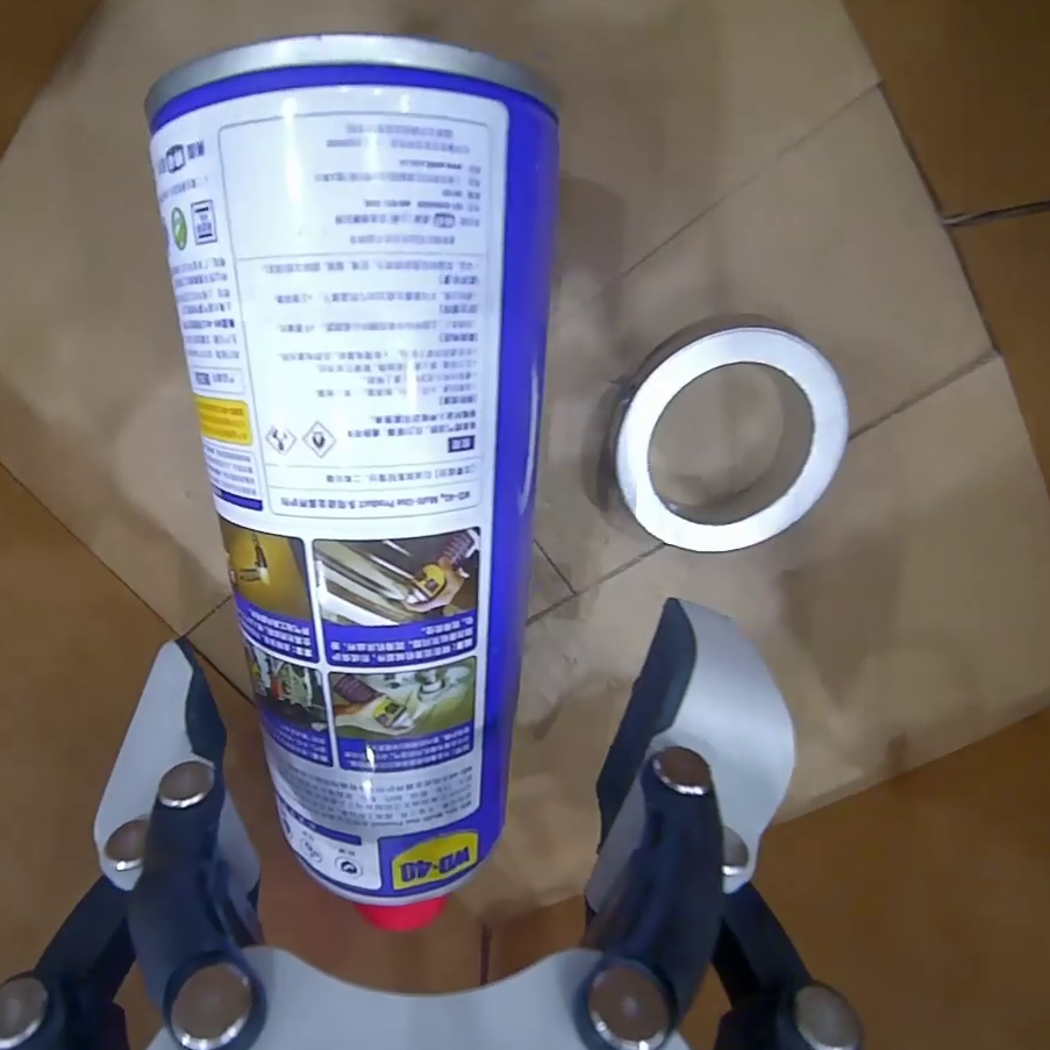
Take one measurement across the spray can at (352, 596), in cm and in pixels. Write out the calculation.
Real size ~ 13.7 cm
Edges: (352, 35), (352, 901)
Size in the image = 901 - 35 = 866 px
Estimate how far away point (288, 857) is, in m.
0.18
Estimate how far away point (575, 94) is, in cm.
10.9
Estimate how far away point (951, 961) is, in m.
0.13
